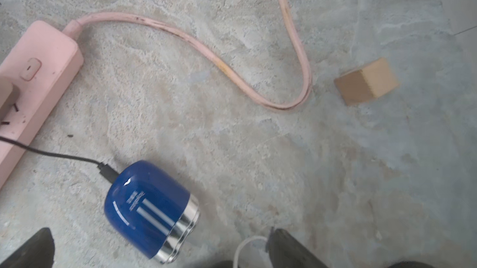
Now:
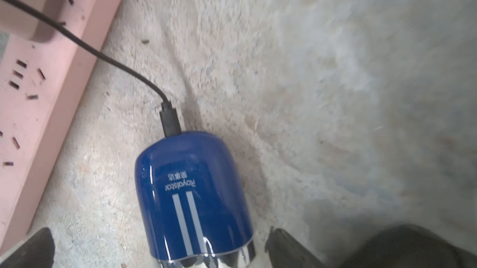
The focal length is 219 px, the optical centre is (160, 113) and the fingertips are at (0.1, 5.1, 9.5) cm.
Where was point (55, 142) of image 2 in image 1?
out of view
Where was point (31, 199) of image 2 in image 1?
out of view
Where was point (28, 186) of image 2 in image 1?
out of view
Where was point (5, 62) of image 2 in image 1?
out of view
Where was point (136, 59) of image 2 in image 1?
[62, 147]
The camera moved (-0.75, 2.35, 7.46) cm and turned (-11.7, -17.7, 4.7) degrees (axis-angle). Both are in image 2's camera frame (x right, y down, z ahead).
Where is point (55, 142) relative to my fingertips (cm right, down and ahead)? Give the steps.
Match in image 1: out of view, so can't triangulate
Depth by eye ≈ 14.8 cm
Right of the camera ≈ -7.0 cm
Down from the camera ≈ 1.8 cm
Offset = (right, down, depth) − fingertips = (-7.0, 1.8, 14.8) − (0.1, 5.1, 9.5) = (-7.1, -3.3, 5.3) cm
Would closing now pinch that exact spot? no
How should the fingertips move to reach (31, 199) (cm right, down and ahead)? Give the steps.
Match in image 1: out of view, so can't triangulate
Depth by eye ≈ 15.2 cm
Right of the camera ≈ -8.9 cm
Down from the camera ≈ 5.5 cm
Offset = (right, down, depth) − fingertips = (-8.9, 5.5, 15.2) − (0.1, 5.1, 9.5) = (-9.0, 0.4, 5.7) cm
Would closing now pinch that exact spot? no
